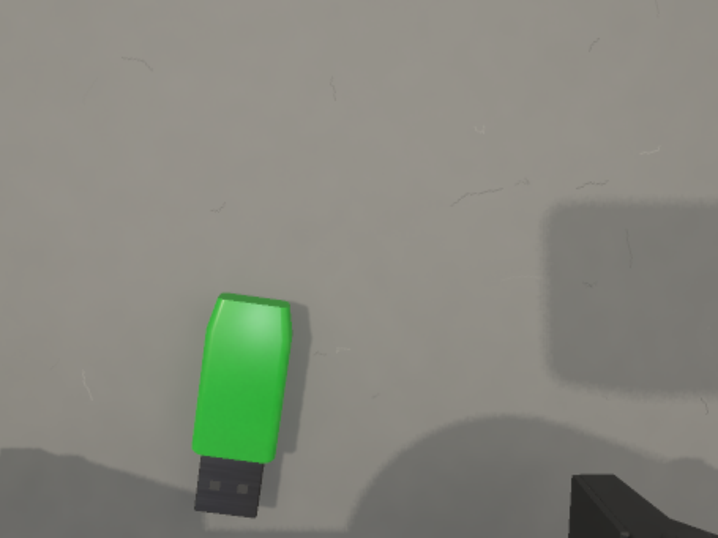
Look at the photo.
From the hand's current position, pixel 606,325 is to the right.
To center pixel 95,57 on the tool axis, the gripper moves 1 inch left and 3 inches up.
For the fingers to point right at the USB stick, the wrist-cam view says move up.
